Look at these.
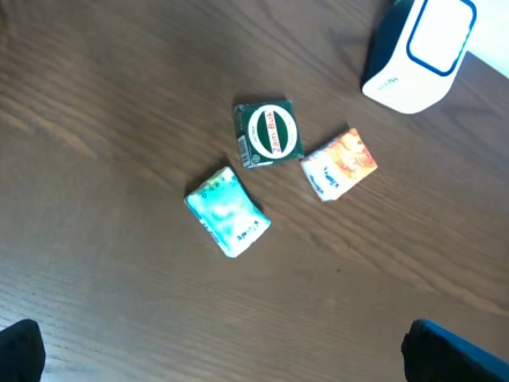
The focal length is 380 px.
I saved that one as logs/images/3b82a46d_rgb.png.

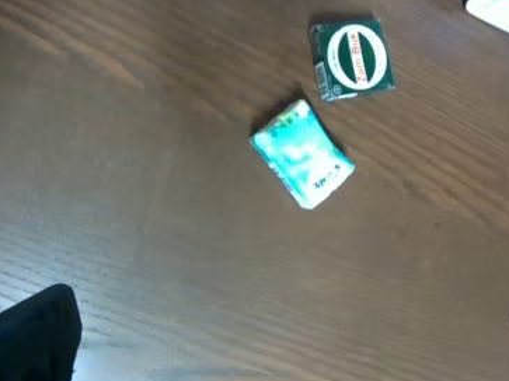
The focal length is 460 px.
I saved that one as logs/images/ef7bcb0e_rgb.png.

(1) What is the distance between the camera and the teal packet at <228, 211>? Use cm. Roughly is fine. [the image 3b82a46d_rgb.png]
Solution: Approximately 36 cm.
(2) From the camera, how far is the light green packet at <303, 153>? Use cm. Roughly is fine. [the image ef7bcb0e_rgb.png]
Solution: Approximately 36 cm.
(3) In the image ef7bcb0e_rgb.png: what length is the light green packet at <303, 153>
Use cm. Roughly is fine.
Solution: Approximately 8 cm.
